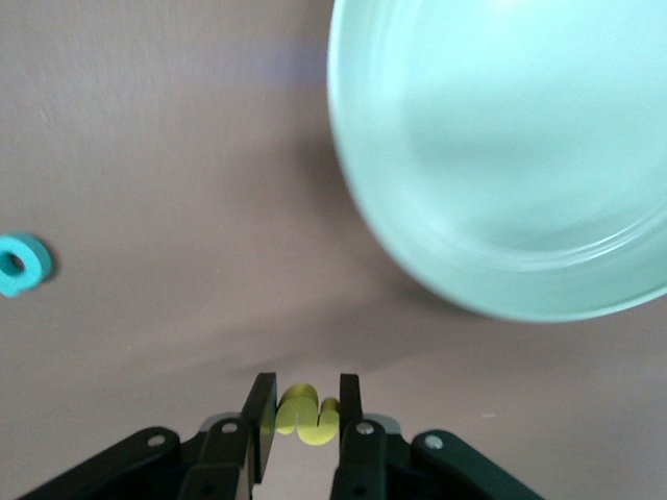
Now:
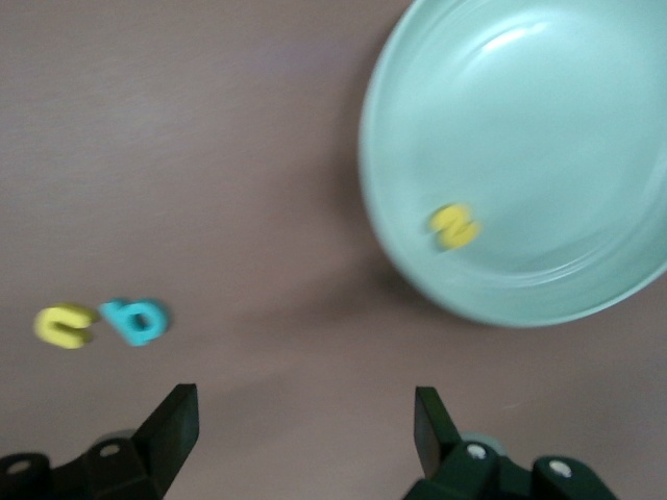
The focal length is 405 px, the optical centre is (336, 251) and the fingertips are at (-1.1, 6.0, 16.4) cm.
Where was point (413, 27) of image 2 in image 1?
out of view
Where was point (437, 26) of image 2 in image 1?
out of view
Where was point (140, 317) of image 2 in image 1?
[14, 257]
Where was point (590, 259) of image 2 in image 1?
[614, 244]
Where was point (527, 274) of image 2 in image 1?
[534, 254]
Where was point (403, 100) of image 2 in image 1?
out of view
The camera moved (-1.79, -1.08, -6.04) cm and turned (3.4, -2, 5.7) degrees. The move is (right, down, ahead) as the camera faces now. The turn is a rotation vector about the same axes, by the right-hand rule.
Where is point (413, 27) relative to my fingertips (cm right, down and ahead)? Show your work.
Match in image 1: out of view, so can't triangulate
Estimated depth ≈ 18.9 cm
Right of the camera = (x − centre x) × depth / focal length = (413 − 336) × 18.9 / 405 = 3.6 cm
Down from the camera = (y − centre y) × depth / focal length = (27 − 251) × 18.9 / 405 = -10.5 cm
From the fingertips = (right, down, depth) − fingertips = (3.6, -10.5, 18.9) − (-1.1, 6.0, 16.4) = (4.7, -16.5, 2.5) cm
Is that point where the fingertips would close? no
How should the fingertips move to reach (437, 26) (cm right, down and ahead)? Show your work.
Match in image 1: out of view, so can't triangulate
Estimated depth ≈ 19.6 cm
Right of the camera = (x − centre x) × depth / focal length = (437 − 336) × 19.6 / 405 = 4.9 cm
Down from the camera = (y − centre y) × depth / focal length = (26 − 251) × 19.6 / 405 = -10.9 cm
From the fingertips = (right, down, depth) − fingertips = (4.9, -10.9, 19.6) − (-1.1, 6.0, 16.4) = (6.0, -16.9, 3.2) cm
Is that point where the fingertips would close? no
